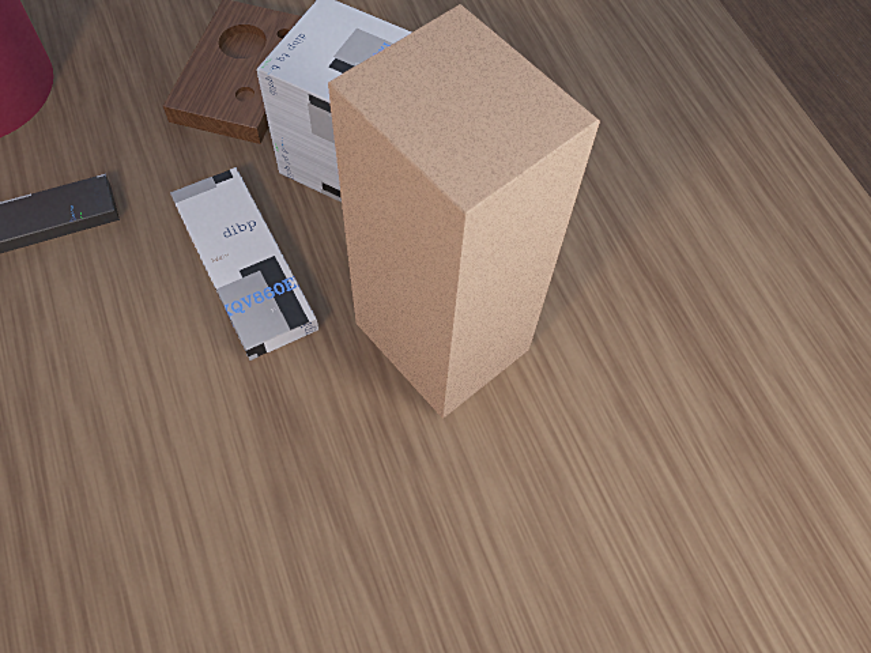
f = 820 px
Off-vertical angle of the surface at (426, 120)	90°
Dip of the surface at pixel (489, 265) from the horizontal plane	90°
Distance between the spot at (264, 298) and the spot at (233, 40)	28 cm
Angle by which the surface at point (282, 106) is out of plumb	0°
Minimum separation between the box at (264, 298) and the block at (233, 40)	4 cm
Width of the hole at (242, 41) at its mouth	4 cm
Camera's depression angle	63°
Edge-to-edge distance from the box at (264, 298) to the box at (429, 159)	3 cm
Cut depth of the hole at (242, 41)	1 cm
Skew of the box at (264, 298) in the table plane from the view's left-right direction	62°
